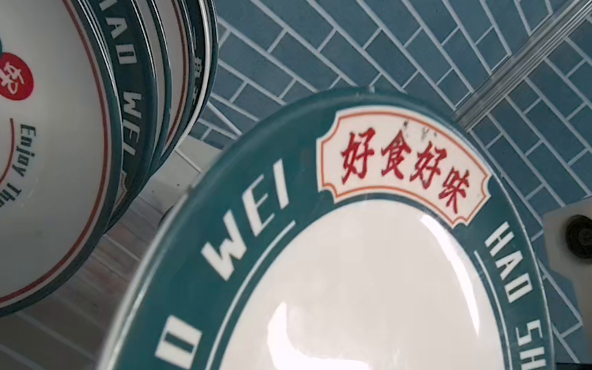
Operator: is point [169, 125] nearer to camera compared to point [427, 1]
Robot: Yep
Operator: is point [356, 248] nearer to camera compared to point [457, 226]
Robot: Yep
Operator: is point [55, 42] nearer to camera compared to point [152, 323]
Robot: Nope
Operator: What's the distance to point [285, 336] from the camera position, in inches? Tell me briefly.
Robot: 4.1 inches from the camera.
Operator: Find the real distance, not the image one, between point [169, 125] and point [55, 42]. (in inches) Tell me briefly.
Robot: Somewhere around 3.6 inches.
